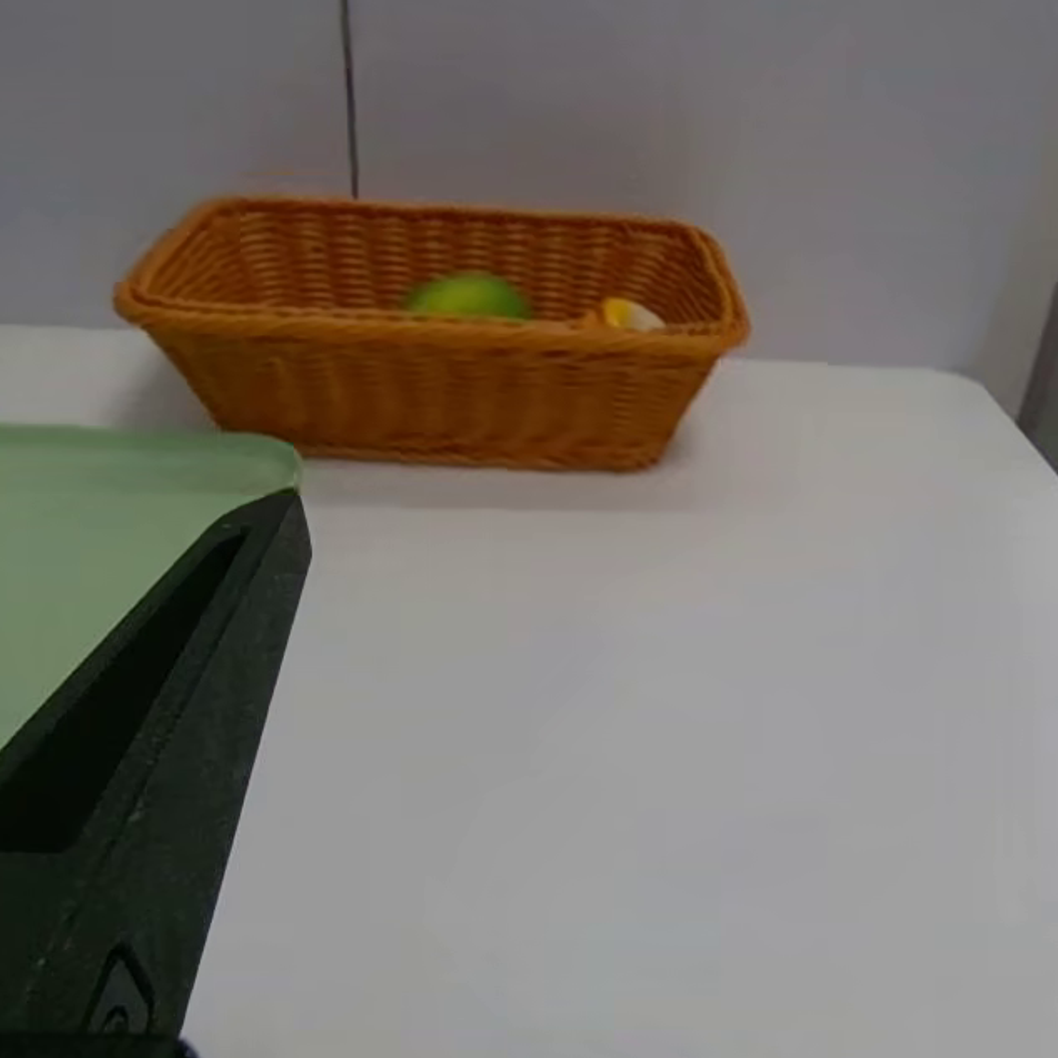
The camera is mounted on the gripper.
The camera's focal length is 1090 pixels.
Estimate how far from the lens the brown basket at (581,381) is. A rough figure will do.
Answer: I'd estimate 50 cm.
